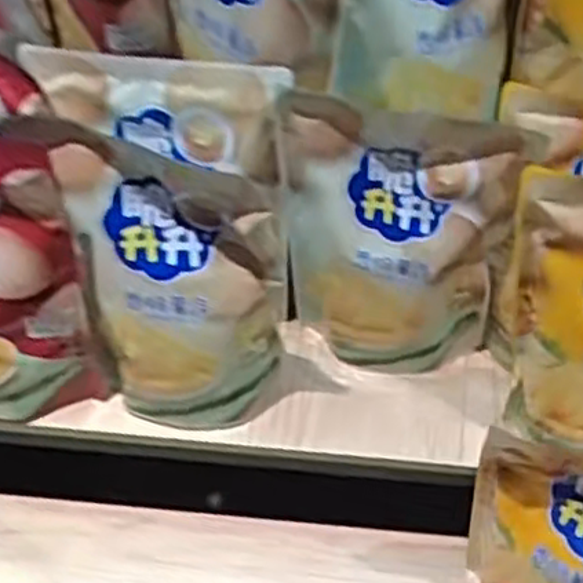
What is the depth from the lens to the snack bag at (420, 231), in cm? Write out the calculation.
Edge pixels: (402, 112), (402, 373)
True size parallel to the image plane ~ 21.5 cm
Size in pixels = 373 - 112 = 261 px
Focal length ~ 880 px
Depth = focal length * true size / size in pixels = 880 * 21.5 / 261 = 72.5 cm
